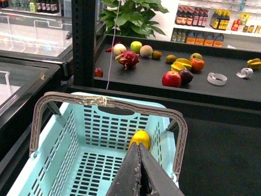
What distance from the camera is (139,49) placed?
152.5 cm

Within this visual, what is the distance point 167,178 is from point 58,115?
47.8cm

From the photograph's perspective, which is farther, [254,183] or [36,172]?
[254,183]

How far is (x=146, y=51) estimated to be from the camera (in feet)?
4.87

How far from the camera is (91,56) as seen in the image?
89.6cm

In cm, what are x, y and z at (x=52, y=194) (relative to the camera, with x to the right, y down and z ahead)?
(-18.3, 22.6, 47.5)

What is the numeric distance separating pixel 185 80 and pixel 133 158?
1.15 metres

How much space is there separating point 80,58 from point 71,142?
1.280 ft

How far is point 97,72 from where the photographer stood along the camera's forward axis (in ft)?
3.68

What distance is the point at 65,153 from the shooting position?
55.9 cm

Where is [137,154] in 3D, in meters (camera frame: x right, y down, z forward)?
(0.003, 0.023, 0.086)

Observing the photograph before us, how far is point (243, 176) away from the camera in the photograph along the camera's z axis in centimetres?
69.3

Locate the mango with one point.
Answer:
(139,139)

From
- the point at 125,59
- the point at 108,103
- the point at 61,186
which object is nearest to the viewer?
the point at 108,103

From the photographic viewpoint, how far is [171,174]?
41.4 cm

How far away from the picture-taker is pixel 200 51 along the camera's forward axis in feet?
5.40

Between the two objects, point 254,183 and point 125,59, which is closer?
point 254,183

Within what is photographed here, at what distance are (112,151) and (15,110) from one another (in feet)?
1.07
